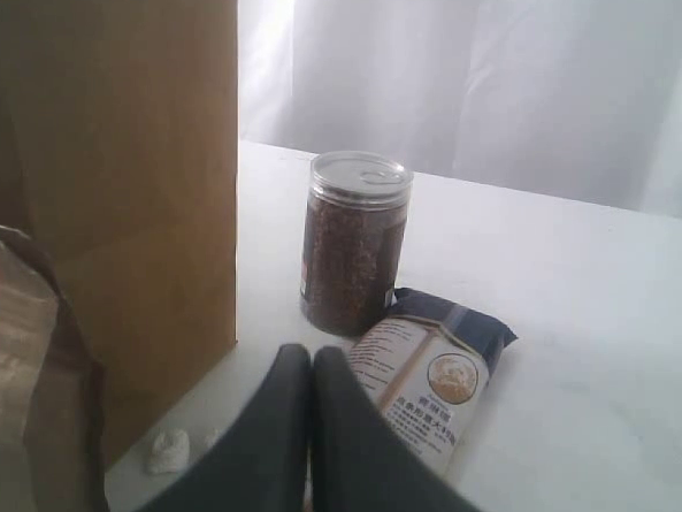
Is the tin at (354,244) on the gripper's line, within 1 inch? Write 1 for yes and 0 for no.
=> 0
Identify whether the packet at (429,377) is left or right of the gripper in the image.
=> Right, judging by the image.
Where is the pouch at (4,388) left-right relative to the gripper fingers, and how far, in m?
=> Something like 0.105 metres to the left.
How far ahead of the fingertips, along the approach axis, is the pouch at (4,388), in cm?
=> Something like 6.6 centimetres.
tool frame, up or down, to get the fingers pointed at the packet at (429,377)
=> Move the gripper down.
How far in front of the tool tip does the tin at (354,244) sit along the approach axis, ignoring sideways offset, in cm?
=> Looks like 26.6 centimetres.
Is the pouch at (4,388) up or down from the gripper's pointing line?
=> Move down.
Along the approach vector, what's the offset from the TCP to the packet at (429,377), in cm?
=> About 19.6 centimetres, forward only.
